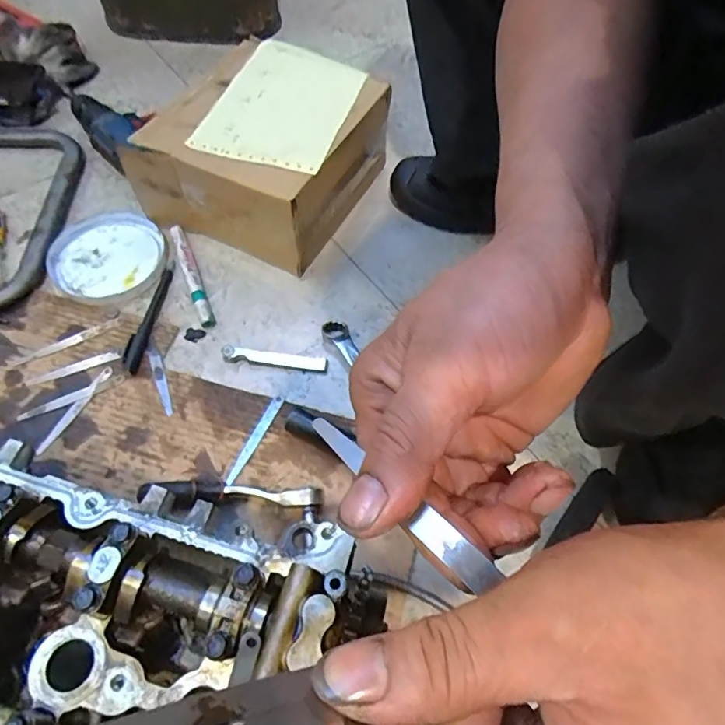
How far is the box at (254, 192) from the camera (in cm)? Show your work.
Edges: (151, 119), (363, 196)
Real size parallel to the image plane ≈ 26.0 cm
Apparent size = √((363 - 151)² + (196 - 119)²) = 226 px
Focal length ≈ 510 px
Distance = focal length · real size / apparent size = 510 · 26.0 / 226 = 58.7 cm
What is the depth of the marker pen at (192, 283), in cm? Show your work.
Edges: (173, 226), (212, 327)
Real size parallel to the image plane ≈ 11.7 cm
Apparent size = √((212 - 173)² + (327 - 226)²) = 108 px
Distance = focal length · real size / apparent size = 510 · 11.7 / 108 = 55.2 cm
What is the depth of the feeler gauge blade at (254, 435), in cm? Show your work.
Edges: (280, 396), (227, 485)
Real size parallel to the image plane ≈ 9.6 cm
Apparent size = √((280 - 227)² + (485 - 396)²) = 104 px
Distance = focal length · real size / apparent size = 510 · 9.6 / 104 = 47.1 cm
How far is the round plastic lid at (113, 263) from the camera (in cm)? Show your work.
Edges: (46, 258), (166, 258)
Real size parallel to the image plane ≈ 13.3 cm
Apparent size = 166 - 46 = 120 px
Distance = focal length · real size / apparent size = 510 · 13.3 / 120 = 56.5 cm
